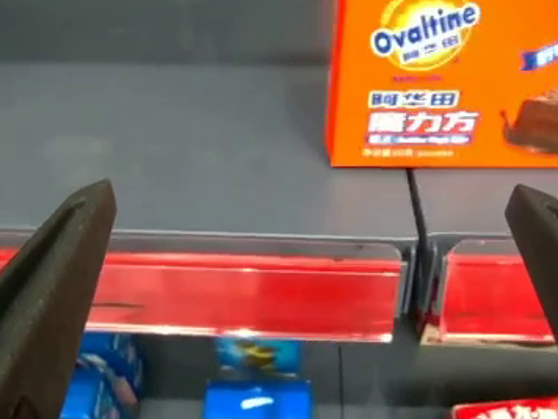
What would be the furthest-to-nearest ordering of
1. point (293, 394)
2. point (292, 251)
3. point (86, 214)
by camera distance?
point (293, 394)
point (292, 251)
point (86, 214)

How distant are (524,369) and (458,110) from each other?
502 millimetres

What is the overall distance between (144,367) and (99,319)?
1.348ft

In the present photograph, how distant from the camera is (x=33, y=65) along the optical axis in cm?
32.8

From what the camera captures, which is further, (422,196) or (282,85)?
(282,85)

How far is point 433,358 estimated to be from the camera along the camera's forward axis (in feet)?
2.051

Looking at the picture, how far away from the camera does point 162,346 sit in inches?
25.14

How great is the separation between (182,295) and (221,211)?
0.140ft

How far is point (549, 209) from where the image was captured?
0.111m

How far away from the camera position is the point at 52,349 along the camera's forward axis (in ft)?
0.285

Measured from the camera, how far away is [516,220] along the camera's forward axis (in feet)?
0.398

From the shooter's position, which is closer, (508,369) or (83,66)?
(83,66)

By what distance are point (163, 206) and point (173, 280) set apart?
0.122 feet

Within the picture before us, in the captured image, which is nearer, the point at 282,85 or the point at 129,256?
the point at 129,256

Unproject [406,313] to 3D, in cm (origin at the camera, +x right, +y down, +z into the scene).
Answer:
(5.8, 4.7, 23.3)

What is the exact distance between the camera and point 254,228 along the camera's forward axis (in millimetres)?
232

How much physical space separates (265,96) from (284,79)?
2.0cm

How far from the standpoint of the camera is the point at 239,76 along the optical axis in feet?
1.028

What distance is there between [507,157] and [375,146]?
0.064 meters

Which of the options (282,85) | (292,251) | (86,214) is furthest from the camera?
(282,85)

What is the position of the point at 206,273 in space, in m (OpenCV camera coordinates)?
(-0.032, 0.028, 0.224)

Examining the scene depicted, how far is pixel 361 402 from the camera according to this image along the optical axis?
1.947 ft

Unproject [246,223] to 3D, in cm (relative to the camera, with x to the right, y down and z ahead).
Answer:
(-1.5, 0.6, 23.3)
